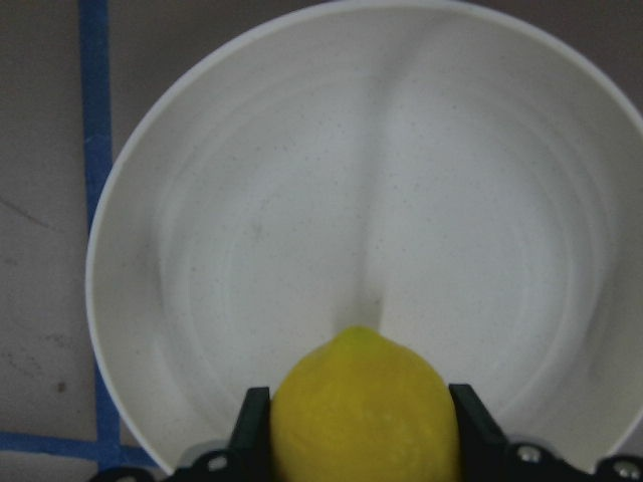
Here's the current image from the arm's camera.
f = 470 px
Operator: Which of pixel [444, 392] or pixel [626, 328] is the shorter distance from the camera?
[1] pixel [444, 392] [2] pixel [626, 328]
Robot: [1]
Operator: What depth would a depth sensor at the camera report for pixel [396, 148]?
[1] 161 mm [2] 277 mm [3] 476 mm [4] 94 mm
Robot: [1]
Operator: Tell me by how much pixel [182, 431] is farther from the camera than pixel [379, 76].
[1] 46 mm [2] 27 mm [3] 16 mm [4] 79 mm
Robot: [2]
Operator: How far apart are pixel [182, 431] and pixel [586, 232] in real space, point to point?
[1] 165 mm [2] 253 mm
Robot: [1]
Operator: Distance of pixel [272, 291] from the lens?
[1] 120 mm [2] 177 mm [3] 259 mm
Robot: [2]
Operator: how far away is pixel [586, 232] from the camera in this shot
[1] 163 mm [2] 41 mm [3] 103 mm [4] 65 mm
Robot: [1]
